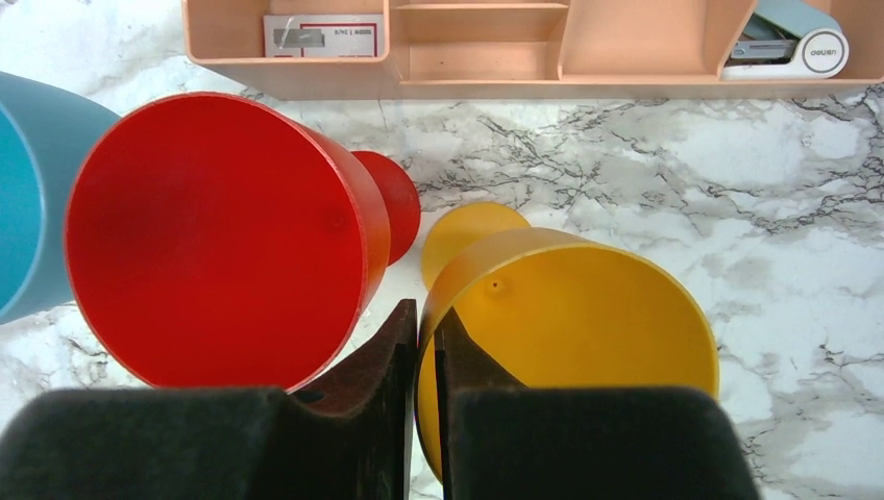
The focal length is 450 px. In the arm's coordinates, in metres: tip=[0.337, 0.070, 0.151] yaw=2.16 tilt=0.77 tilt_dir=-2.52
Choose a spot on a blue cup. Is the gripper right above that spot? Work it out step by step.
Blue cup: at (53, 122)
Where the gripper would land: (443, 260)
Offset right in the image ≈ -0.104 m
Offset up in the image ≈ 0.059 m
Image right, in the arm's axes = (cos(yaw), sin(yaw)) = (cos(2.16), sin(2.16)) = (-0.556, 0.831)
Image up, in the arm's axes = (-sin(yaw), cos(yaw)) = (-0.831, -0.556)
Move = offset right × image right + offset up × image up = -0.104 × (-0.556, 0.831) + 0.059 × (-0.831, -0.556) = (0.009, -0.119) m
Target = tip + move = (0.337, 0.070) + (0.009, -0.119) = (0.346, -0.049) m
Distance to move = √(0.009² + (-0.119)²) = 0.119 m
Lined up (within 0.02 m)? 0.119 ≥ 0.02, so no
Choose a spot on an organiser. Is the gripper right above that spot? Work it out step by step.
Organiser: at (538, 49)
Where the gripper would land: (443, 260)
Offset right in the image ≈ 0.055 m
Offset up in the image ≈ 0.121 m
Image right, in the arm's axes = (cos(yaw), sin(yaw)) = (cos(2.16), sin(2.16)) = (-0.556, 0.831)
Image up, in the arm's axes = (-sin(yaw), cos(yaw)) = (-0.831, -0.556)
Move = offset right × image right + offset up × image up = 0.055 × (-0.556, 0.831) + 0.121 × (-0.831, -0.556) = (-0.131, -0.022) m
Target = tip + move = (0.337, 0.070) + (-0.131, -0.022) = (0.206, 0.048) m
Distance to move = √((-0.131)² + (-0.022)²) = 0.133 m
Lined up (within 0.02 m)? 0.133 ≥ 0.02, so no
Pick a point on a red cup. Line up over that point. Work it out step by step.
Red cup: at (235, 223)
Where the gripper would land: (443, 260)
Offset right in the image ≈ -0.076 m
Offset up in the image ≈ 0.028 m
Image right, in the arm's axes = (cos(yaw), sin(yaw)) = (cos(2.16), sin(2.16)) = (-0.556, 0.831)
Image up, in the arm's axes = (-sin(yaw), cos(yaw)) = (-0.831, -0.556)
Move = offset right × image right + offset up × image up = -0.076 × (-0.556, 0.831) + 0.028 × (-0.831, -0.556) = (0.019, -0.079) m
Target = tip + move = (0.337, 0.070) + (0.019, -0.079) = (0.356, -0.009) m
Distance to move = √(0.019² + (-0.079)²) = 0.081 m
Lined up before moving (within 0.02 m)? 0.081 ≥ 0.02, so no
